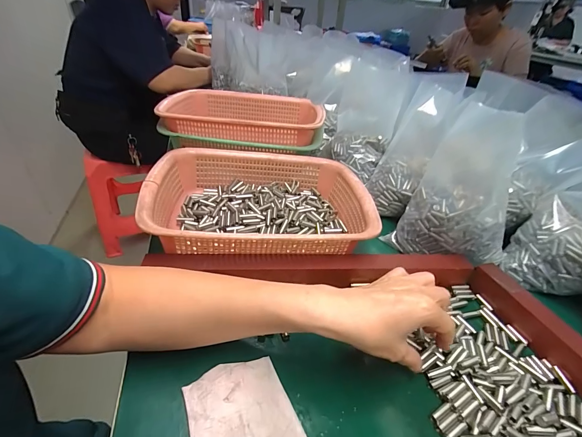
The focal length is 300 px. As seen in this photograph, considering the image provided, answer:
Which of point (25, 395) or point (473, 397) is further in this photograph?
point (473, 397)

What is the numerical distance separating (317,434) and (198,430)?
3.79 inches

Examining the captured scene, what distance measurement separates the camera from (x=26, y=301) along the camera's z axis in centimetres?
18.1

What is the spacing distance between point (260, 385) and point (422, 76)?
52.0 centimetres

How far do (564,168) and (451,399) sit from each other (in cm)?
31.8

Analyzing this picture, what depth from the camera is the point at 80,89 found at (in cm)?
103.4

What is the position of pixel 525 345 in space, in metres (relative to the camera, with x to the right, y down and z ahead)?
(0.259, 0.141, 0.331)

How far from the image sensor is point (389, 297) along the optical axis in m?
0.252

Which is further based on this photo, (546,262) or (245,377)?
(546,262)

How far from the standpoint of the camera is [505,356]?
0.315 metres

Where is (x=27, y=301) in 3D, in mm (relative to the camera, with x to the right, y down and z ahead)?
(-160, 50, 182)

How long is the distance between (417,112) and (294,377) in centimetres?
41.9

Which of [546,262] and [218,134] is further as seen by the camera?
[218,134]

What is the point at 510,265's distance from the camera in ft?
1.361

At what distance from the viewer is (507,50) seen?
3.994 ft

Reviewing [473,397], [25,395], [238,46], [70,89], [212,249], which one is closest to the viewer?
[25,395]

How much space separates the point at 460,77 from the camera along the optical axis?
19.05 inches

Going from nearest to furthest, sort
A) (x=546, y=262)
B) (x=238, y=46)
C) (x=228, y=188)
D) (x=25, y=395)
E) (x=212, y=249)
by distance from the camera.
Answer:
(x=25, y=395), (x=212, y=249), (x=546, y=262), (x=228, y=188), (x=238, y=46)

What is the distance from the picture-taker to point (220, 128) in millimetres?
502

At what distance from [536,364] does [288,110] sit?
600mm

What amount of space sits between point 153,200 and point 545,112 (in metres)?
0.544

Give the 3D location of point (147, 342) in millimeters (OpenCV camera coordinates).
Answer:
(-123, 107, 257)

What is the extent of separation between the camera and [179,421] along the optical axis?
0.244 m
